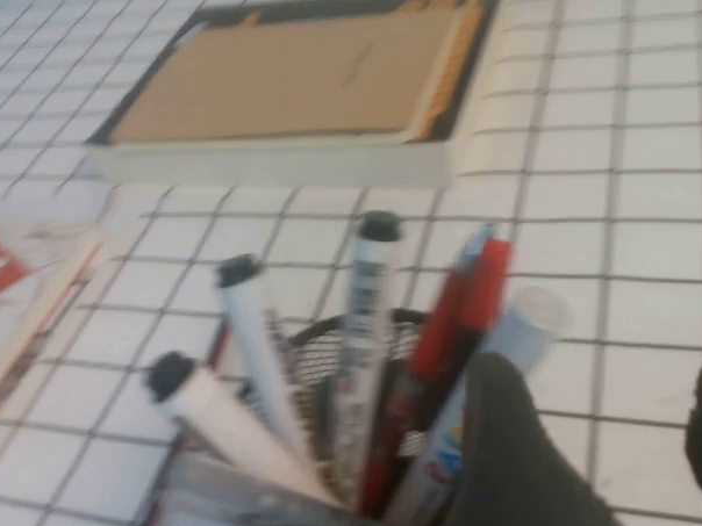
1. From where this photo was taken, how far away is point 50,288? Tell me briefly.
Estimated at 423 millimeters.
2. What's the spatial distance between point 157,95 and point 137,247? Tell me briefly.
That's roughly 119 millimeters.
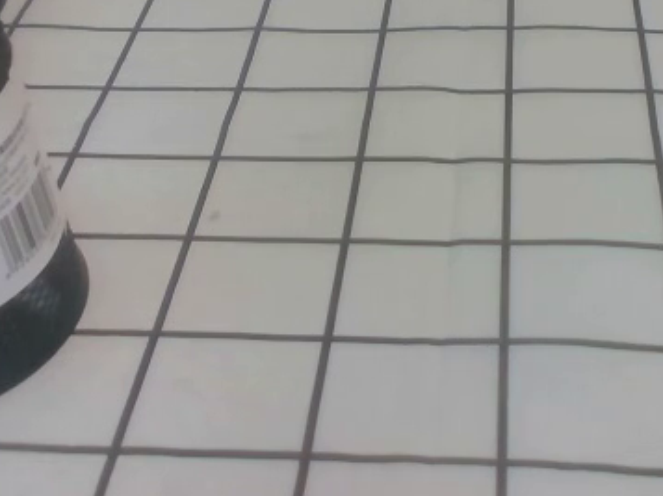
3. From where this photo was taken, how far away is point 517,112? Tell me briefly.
Estimated at 374 millimeters.
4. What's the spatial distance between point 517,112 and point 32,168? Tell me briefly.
That's roughly 165 millimeters.
